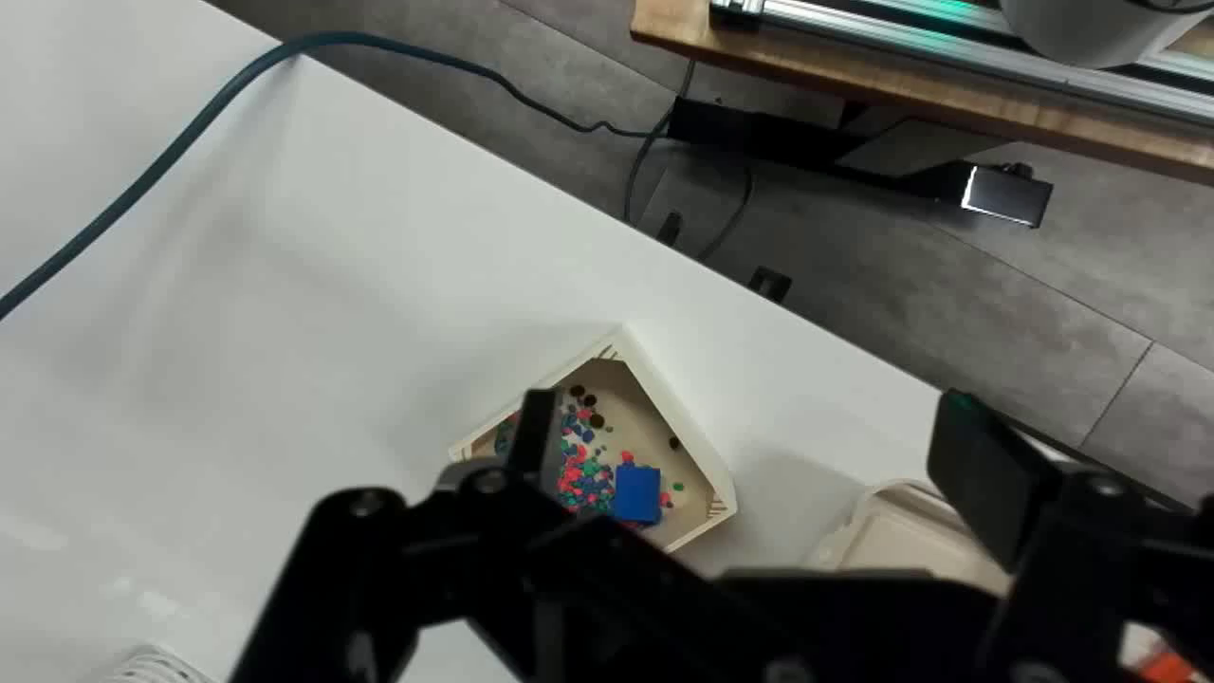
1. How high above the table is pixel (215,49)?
about 0.0in
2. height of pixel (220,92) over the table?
about 0.9in
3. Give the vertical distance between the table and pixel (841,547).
about 1.0in
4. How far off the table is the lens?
about 18.6in
